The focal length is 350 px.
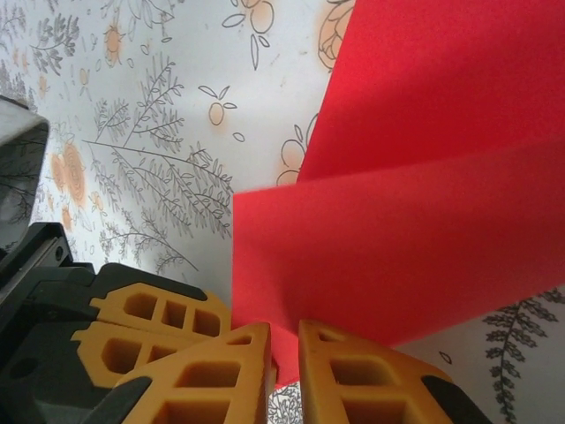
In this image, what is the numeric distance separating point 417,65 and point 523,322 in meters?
0.055

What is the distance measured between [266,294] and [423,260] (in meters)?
0.041

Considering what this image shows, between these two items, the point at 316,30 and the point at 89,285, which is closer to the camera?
the point at 316,30

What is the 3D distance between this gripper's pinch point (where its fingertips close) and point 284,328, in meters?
0.003

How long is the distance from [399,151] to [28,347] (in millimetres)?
110

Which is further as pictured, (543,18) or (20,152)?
(20,152)

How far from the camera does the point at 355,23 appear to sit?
0.072 metres

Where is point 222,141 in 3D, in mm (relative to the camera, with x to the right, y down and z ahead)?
(-22, -25, 126)

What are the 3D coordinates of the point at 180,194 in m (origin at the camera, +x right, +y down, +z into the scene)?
(-0.045, -0.007, 0.153)

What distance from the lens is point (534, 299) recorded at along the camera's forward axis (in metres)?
0.068

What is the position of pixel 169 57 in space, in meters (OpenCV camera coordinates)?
(-0.046, -0.062, 0.139)

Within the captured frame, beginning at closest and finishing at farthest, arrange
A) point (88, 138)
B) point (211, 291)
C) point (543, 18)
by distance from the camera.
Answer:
point (543, 18), point (211, 291), point (88, 138)

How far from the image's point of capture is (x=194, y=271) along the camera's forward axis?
15.7 centimetres

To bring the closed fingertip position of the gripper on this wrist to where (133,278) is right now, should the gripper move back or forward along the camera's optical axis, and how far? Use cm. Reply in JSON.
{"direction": "forward", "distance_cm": 3.3}

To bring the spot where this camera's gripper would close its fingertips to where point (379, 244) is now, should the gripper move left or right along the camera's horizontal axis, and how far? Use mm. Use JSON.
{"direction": "right", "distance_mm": 18}

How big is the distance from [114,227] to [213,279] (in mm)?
104

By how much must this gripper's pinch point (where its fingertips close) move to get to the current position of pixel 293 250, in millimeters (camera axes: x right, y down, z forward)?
(2, -25, -14)

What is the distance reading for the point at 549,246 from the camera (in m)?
0.055

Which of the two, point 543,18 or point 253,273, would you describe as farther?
point 253,273

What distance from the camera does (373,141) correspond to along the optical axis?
0.238ft

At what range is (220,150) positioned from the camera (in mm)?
128

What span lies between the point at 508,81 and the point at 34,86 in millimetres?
338

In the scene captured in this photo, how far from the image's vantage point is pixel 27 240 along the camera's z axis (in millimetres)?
130

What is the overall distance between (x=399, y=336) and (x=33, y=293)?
0.355 ft

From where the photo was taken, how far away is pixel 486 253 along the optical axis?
60mm

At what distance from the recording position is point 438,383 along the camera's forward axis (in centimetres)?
6.2

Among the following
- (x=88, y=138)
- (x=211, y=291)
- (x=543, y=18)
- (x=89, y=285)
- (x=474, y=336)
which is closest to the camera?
(x=543, y=18)
